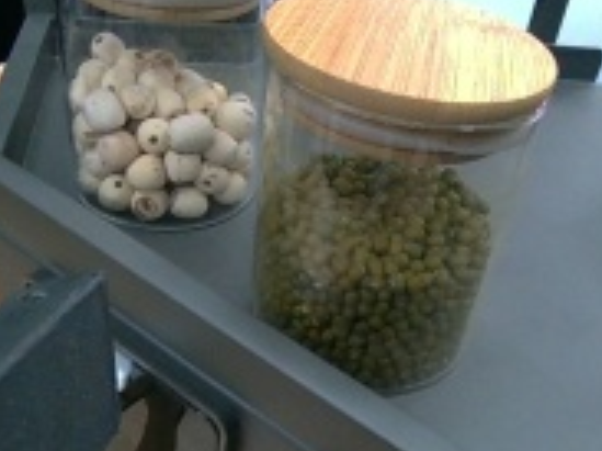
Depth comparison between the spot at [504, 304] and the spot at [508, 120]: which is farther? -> the spot at [504, 304]
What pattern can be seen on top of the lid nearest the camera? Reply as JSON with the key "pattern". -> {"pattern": "wood grain"}
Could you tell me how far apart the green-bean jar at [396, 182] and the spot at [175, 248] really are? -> 10 cm
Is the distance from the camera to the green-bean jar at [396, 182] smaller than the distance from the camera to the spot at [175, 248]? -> yes
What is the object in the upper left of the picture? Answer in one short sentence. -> It is a clear jar of pale, round seeds or nuts.
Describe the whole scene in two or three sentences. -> Two clear jars with wooden lids stand on a grey surface with a raised edge. The nearer one is partly filled with small green beans, and the one behind it holds larger, pale round pieces. A dark, blocky object pokes in at the lower left.
